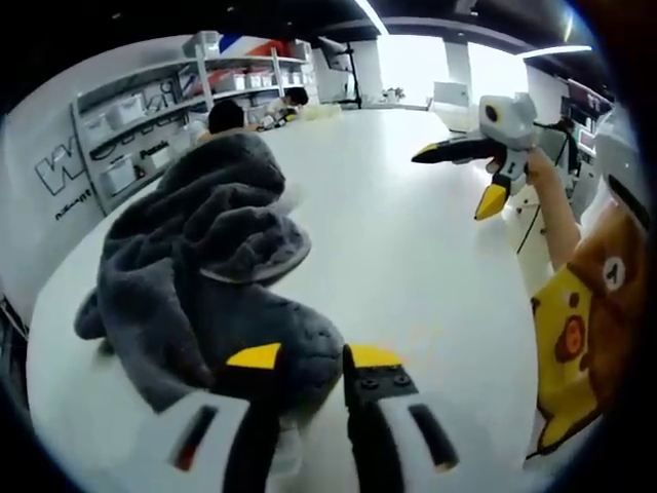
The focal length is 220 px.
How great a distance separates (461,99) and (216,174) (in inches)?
244.06

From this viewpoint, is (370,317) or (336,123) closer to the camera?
(370,317)

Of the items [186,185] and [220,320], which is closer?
[220,320]

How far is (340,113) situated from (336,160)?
1.166 m

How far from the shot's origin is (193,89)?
6.298 feet

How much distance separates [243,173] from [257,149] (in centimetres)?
4.0

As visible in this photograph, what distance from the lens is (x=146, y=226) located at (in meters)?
0.180

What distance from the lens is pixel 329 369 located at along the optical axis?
0.366 feet

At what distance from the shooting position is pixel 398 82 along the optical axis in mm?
3967

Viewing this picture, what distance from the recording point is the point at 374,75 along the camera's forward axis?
405.3 centimetres

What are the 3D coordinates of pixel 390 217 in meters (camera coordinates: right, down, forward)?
(0.080, -0.038, 0.256)

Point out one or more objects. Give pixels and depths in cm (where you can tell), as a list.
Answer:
- person (225, 117)
- white worktop (412, 257): 19.7 cm

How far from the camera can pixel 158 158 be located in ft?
4.559

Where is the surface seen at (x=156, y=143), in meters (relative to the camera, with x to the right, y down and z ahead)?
(-1.910, -1.185, 1.676)

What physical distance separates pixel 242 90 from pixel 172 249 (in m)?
3.417

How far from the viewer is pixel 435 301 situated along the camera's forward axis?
15.4 centimetres

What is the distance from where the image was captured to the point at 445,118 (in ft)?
13.145

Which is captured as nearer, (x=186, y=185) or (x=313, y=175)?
(x=186, y=185)
